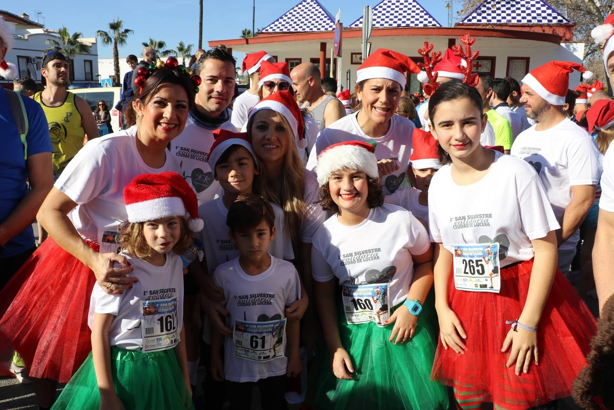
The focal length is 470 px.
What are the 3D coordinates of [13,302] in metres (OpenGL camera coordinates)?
(-1.63, -0.54, -2.62)

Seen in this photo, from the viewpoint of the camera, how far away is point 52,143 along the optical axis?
5730 millimetres

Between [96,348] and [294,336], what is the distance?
45.2 inches

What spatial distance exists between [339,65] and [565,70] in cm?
631

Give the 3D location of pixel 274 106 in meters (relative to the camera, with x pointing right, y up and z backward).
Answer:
(-0.23, 0.71, -3.43)

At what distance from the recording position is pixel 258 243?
281cm

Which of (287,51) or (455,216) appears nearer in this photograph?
(455,216)

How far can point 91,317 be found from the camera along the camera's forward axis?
246 centimetres

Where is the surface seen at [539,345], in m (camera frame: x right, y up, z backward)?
(1.20, -0.72, -2.45)

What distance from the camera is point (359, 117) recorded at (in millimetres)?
3836

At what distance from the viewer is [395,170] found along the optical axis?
12.0 ft

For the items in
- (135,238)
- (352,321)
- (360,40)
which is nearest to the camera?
(135,238)

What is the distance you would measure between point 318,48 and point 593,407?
2150 cm

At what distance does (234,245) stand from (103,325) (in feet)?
3.24

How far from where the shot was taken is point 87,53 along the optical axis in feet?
179

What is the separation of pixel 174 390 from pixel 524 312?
1861 mm

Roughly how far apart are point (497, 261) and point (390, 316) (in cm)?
71

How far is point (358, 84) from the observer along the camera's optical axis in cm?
416

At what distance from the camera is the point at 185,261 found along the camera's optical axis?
2752 mm

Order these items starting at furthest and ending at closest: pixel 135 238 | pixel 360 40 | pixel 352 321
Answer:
pixel 360 40 > pixel 352 321 > pixel 135 238

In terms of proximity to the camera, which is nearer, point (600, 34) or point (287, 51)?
point (600, 34)

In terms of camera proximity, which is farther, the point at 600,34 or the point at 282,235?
the point at 282,235

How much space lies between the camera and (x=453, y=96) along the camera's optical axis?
2.57 metres
